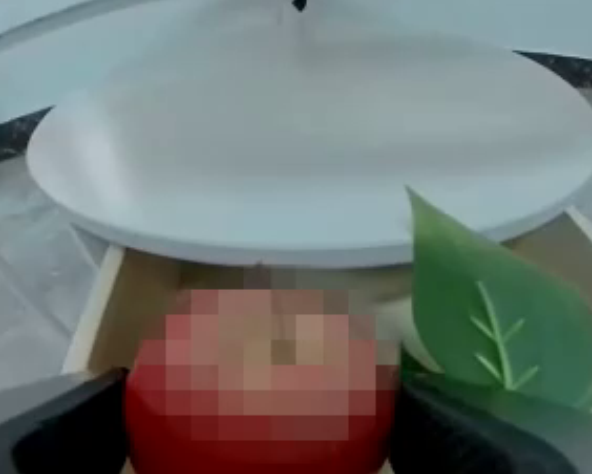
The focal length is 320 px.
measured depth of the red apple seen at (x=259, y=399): 67mm
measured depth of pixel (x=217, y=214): 97mm
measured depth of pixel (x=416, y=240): 92mm
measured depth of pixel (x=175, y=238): 89mm
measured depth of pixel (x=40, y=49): 484mm
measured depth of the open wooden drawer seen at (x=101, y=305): 114mm
